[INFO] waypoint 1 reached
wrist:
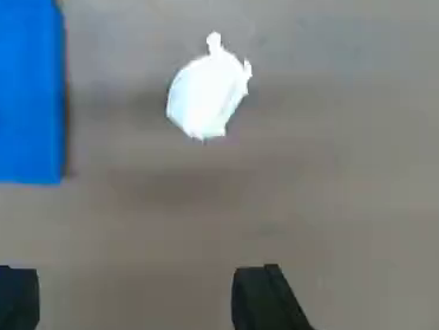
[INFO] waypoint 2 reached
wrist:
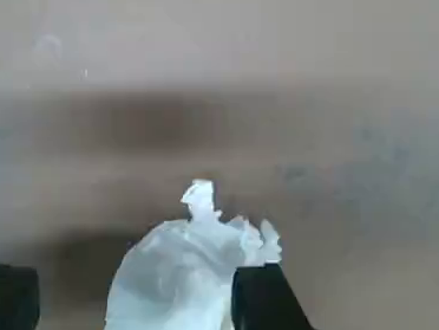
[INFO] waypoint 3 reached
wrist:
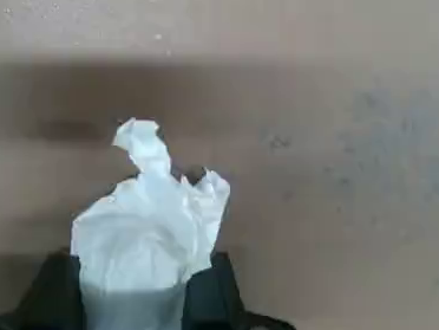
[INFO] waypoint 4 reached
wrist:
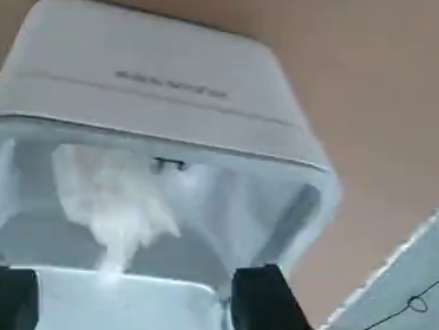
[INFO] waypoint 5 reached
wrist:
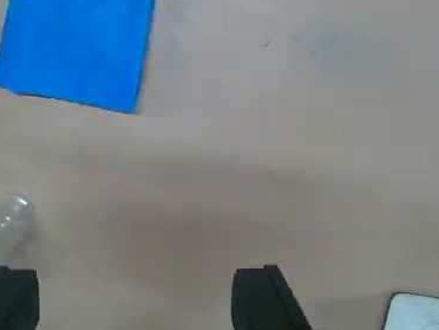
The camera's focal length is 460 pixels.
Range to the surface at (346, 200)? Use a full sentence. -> The z-distance from the camera to the surface at (346, 200) is 65.6 cm.
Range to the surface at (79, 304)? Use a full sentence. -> The camera is separated from the surface at (79, 304) by 65.3 cm.
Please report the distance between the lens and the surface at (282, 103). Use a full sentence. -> The surface at (282, 103) is at a depth of 62.1 cm.
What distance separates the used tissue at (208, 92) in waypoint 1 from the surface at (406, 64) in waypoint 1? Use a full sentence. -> The direct distance between the used tissue at (208, 92) in waypoint 1 and the surface at (406, 64) in waypoint 1 works out to 20.1 cm.
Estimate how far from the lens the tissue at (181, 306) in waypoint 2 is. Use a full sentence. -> Seen from the camera, the tissue at (181, 306) in waypoint 2 lies at a depth of 18.9 cm.
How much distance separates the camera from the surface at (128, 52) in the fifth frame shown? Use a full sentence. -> The z-distance from the camera to the surface at (128, 52) in the fifth frame shown is 55.3 cm.
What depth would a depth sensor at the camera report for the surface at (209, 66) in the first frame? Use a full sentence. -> The surface at (209, 66) in the first frame appears at a camera distance of 40.2 cm.
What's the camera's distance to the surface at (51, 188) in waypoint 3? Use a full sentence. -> The distance from the camera to the surface at (51, 188) in waypoint 3 is 16.5 cm.
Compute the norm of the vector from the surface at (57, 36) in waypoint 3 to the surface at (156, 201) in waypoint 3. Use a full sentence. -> The surface at (156, 201) in waypoint 3 lies at a distance from the surface at (57, 36) in waypoint 3 of about 6.7 cm.
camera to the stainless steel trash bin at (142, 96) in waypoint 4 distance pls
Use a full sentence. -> Measured from the camera, the stainless steel trash bin at (142, 96) in waypoint 4 is 17.7 cm away.
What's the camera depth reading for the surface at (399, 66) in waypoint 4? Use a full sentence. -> The depth of the surface at (399, 66) in waypoint 4 is 29.9 cm.
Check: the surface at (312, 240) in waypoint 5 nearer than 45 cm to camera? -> no
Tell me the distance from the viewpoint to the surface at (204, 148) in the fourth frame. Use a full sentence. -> The surface at (204, 148) in the fourth frame appears at a camera distance of 16.5 cm.
